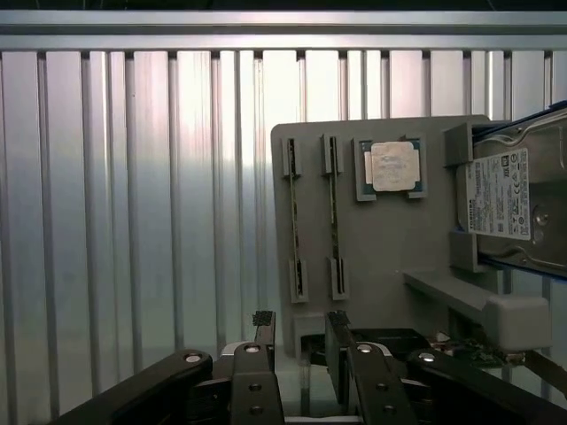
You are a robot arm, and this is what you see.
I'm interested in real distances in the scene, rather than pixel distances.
The vector from the spot at column 550, row 172 to the spot at column 190, row 168 has a length of 10.9 inches.
The distance from the camera to the spot at column 190, row 168 is 12.9 inches.
The distance separating the spot at column 282, row 171 and the spot at column 480, row 58 is roughly 8.7 inches.
The spot at column 288, row 177 and the spot at column 550, row 172 differ in depth, and the closer of them is the spot at column 550, row 172.
The depth of the spot at column 109, row 342 is 12.9 inches.
